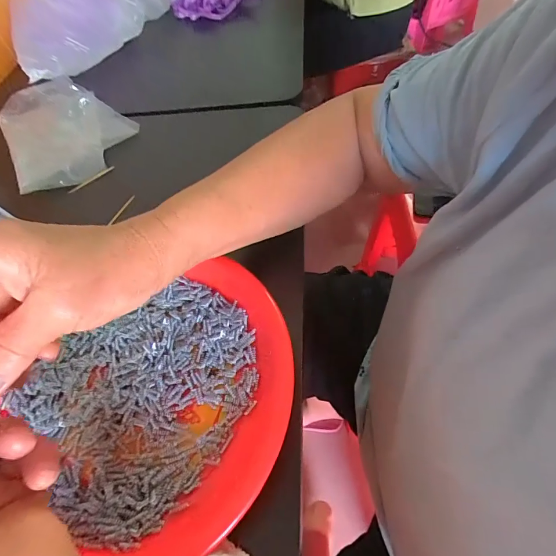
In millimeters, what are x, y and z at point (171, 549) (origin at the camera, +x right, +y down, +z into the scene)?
(-59, 152, 211)

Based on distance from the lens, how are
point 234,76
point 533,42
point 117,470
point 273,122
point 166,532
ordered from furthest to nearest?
point 234,76, point 273,122, point 117,470, point 166,532, point 533,42

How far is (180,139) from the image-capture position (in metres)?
0.464

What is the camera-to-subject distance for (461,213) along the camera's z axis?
23.0 centimetres

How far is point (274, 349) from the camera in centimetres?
26.8

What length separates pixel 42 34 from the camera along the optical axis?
494 millimetres

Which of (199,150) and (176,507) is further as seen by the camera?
(199,150)

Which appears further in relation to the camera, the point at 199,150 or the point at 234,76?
the point at 234,76

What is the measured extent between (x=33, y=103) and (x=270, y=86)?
564 millimetres

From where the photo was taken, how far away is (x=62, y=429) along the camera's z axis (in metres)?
0.264

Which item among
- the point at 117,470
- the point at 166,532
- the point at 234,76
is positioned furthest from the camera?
the point at 234,76

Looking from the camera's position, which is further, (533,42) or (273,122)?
(273,122)

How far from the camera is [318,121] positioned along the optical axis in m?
0.304

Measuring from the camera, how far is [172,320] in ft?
0.976

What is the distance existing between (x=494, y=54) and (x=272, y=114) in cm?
32.0

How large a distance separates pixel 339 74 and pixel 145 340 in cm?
110.5

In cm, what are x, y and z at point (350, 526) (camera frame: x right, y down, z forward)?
(16.7, 56.5, 84.4)

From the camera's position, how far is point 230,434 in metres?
0.250

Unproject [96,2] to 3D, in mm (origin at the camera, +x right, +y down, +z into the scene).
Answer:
(-277, -420, 532)

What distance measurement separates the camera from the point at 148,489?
235 millimetres

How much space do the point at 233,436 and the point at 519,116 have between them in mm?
256

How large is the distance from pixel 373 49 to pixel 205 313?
1.144 meters

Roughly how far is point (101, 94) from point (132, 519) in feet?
2.039
